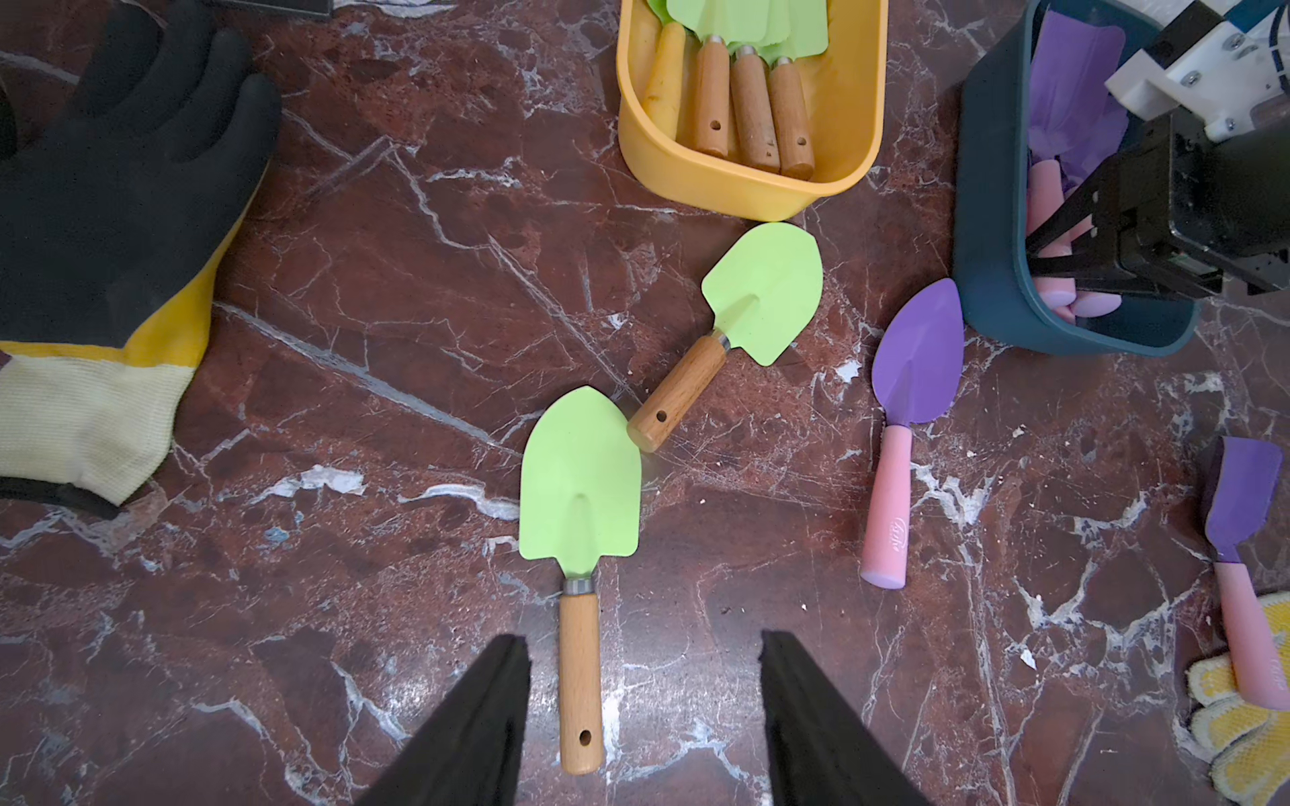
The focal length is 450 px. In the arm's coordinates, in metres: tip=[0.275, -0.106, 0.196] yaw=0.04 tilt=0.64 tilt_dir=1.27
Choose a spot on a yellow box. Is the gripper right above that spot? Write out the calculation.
Yellow box: at (844, 76)
Where the gripper would land: (569, 531)
Offset right in the image ≈ 0.176 m
Offset up in the image ≈ 0.282 m
Image right, in the arm's axes = (cos(yaw), sin(yaw)) = (cos(0.04), sin(0.04)) = (0.999, 0.040)
Image up, in the arm's axes = (-sin(yaw), cos(yaw)) = (-0.040, 0.999)
Move = offset right · image right + offset up · image up = 0.176 · (0.999, 0.040) + 0.282 · (-0.040, 0.999) = (0.165, 0.289) m
Target = tip + move = (0.275, -0.106) + (0.165, 0.289) = (0.440, 0.183) m
Length of the move = √(0.165² + 0.289²) = 0.333 m
Lined up (within 0.02 m)? 0.333 ≥ 0.02, so no
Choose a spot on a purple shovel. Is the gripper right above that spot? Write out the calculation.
Purple shovel: at (920, 350)
Where the gripper would land: (569, 531)
Offset right in the image ≈ 0.256 m
Offset up in the image ≈ 0.115 m
Image right, in the arm's axes = (cos(yaw), sin(yaw)) = (cos(0.04), sin(0.04)) = (0.999, 0.040)
Image up, in the arm's axes = (-sin(yaw), cos(yaw)) = (-0.040, 0.999)
Move = offset right · image right + offset up · image up = 0.256 · (0.999, 0.040) + 0.115 · (-0.040, 0.999) = (0.251, 0.125) m
Target = tip + move = (0.275, -0.106) + (0.251, 0.125) = (0.526, 0.019) m
Length of the move = √(0.251² + 0.125²) = 0.280 m
Lined up (within 0.02 m)? 0.280 ≥ 0.02, so no
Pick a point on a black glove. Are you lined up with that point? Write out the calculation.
Black glove: at (127, 194)
Where the gripper would land: (569, 531)
Offset right in the image ≈ -0.207 m
Offset up in the image ≈ 0.152 m
Image right, in the arm's axes = (cos(yaw), sin(yaw)) = (cos(0.04), sin(0.04)) = (0.999, 0.040)
Image up, in the arm's axes = (-sin(yaw), cos(yaw)) = (-0.040, 0.999)
Move = offset right · image right + offset up · image up = -0.207 · (0.999, 0.040) + 0.152 · (-0.040, 0.999) = (-0.213, 0.144) m
Target = tip + move = (0.275, -0.106) + (-0.213, 0.144) = (0.062, 0.038) m
Length of the move = √((-0.213)² + 0.144²) = 0.257 m
Lined up (within 0.02 m)? 0.257 ≥ 0.02, so no
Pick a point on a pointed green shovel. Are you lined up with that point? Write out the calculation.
Pointed green shovel: at (763, 283)
Where the gripper would land: (569, 531)
Offset right in the image ≈ 0.131 m
Offset up in the image ≈ 0.154 m
Image right, in the arm's axes = (cos(yaw), sin(yaw)) = (cos(0.04), sin(0.04)) = (0.999, 0.040)
Image up, in the arm's axes = (-sin(yaw), cos(yaw)) = (-0.040, 0.999)
Move = offset right · image right + offset up · image up = 0.131 · (0.999, 0.040) + 0.154 · (-0.040, 0.999) = (0.125, 0.159) m
Target = tip + move = (0.275, -0.106) + (0.125, 0.159) = (0.400, 0.053) m
Length of the move = √(0.125² + 0.159²) = 0.202 m
Lined up (within 0.02 m)? 0.202 ≥ 0.02, so no
